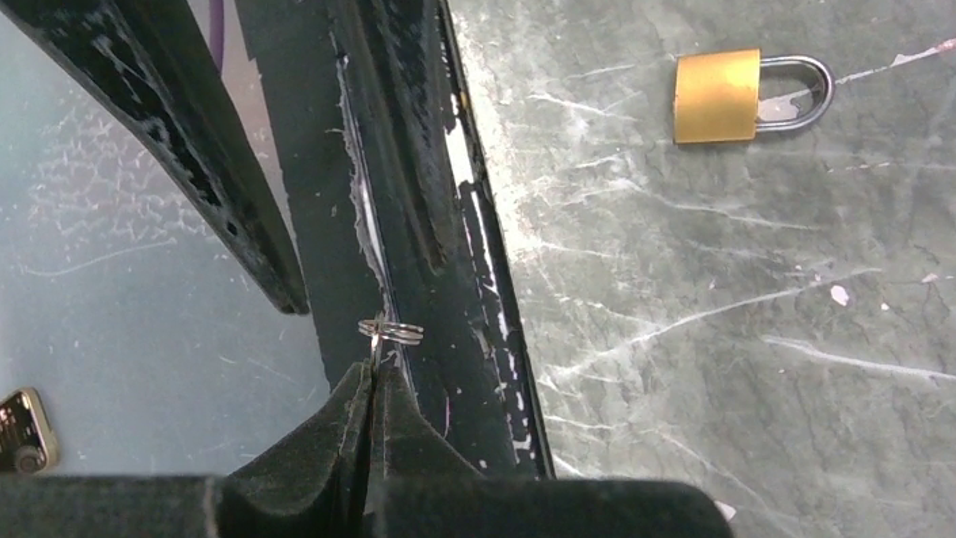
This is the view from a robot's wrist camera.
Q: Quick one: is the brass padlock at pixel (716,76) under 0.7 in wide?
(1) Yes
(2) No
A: (2) No
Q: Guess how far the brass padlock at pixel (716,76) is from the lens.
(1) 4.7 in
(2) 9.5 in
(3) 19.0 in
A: (2) 9.5 in
